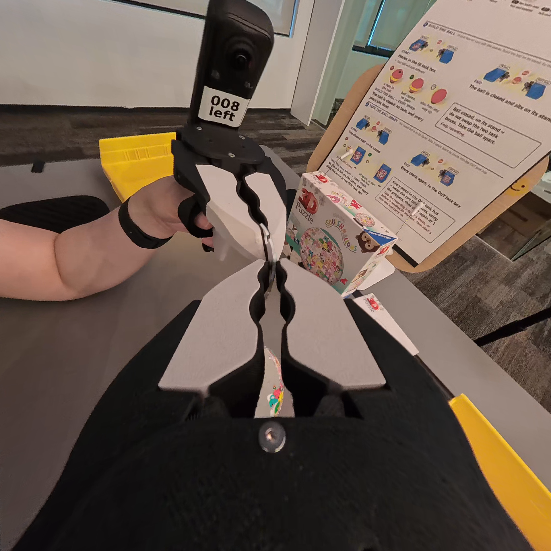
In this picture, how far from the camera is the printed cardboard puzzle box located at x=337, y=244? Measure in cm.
Roughly 40.5 cm.

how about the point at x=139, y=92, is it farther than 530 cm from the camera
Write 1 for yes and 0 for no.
0

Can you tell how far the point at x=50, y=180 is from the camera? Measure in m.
Roughly 0.536 m.

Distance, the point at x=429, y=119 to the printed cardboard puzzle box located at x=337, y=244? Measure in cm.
Roughly 24.0 cm.

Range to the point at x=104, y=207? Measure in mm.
Roughly 501 mm.

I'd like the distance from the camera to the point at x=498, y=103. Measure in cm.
Roughly 31.8 cm.

